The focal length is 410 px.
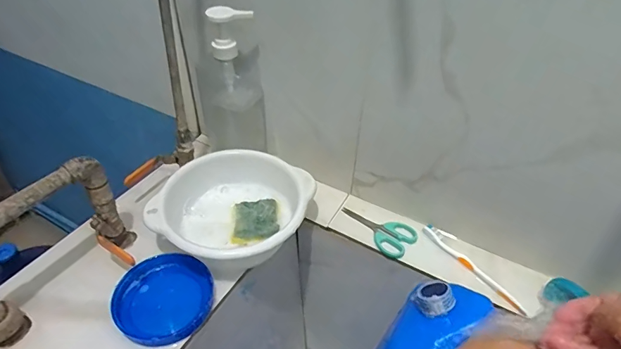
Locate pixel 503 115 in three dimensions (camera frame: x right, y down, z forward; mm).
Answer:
(224, -69, 476)

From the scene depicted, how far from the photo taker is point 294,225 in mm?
543

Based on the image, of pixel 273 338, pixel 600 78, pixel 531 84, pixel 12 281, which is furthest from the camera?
pixel 273 338

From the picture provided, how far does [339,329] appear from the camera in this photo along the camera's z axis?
852mm

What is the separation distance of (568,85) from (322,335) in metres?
0.655

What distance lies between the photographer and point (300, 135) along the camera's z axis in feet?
2.190

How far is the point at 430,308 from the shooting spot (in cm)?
43.8

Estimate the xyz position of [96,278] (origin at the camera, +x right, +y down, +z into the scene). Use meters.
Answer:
(-0.292, 0.142, 0.559)

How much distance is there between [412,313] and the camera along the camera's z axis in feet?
1.547

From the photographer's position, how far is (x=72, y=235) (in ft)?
1.992

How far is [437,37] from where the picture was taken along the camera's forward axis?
46.9cm

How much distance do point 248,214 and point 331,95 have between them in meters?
0.216

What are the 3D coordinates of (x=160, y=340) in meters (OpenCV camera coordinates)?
(-0.178, 0.198, 0.486)

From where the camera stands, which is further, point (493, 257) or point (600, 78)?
point (493, 257)

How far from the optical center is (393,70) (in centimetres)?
51.9

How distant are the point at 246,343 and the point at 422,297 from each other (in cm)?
49.8

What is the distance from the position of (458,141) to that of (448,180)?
7.2 cm

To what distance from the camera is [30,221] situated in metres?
1.454

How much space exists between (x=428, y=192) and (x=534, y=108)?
0.202m

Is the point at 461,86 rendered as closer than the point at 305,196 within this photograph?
Yes

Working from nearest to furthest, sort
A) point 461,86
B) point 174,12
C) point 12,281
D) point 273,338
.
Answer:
point 461,86 < point 12,281 < point 174,12 < point 273,338

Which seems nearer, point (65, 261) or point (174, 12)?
point (65, 261)

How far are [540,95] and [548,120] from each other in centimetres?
3.0
